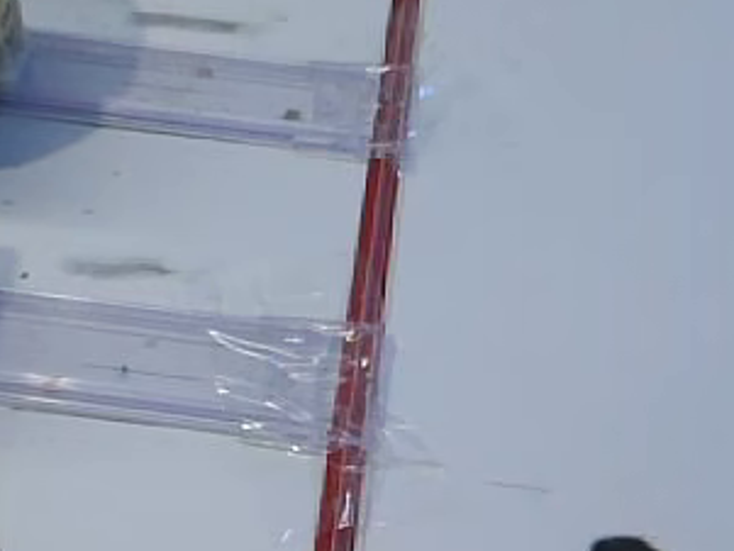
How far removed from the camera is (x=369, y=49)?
1.379 feet

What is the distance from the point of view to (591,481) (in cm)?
32.3

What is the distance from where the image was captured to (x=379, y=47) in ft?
1.380

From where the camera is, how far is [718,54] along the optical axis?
0.430 meters

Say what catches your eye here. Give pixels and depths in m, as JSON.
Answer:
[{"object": "red strip", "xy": [384, 164], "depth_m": 0.388}]

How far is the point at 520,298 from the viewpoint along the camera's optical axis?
1.176ft

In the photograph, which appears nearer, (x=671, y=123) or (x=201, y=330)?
(x=201, y=330)

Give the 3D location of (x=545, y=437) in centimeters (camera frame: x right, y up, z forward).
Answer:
(4.9, -4.5, 33.0)

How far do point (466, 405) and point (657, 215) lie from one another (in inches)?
3.81

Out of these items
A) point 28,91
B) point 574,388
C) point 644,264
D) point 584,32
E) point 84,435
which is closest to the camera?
point 84,435

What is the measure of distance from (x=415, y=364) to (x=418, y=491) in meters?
0.040

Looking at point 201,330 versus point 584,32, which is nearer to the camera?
point 201,330

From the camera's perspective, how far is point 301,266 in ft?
1.181

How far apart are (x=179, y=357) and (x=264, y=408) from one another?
0.030m

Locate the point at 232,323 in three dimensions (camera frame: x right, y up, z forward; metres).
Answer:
(-0.039, -0.014, 0.345)

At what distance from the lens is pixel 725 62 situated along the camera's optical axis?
1.404ft

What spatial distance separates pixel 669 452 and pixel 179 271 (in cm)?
14.9

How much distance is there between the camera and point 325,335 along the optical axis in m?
0.345
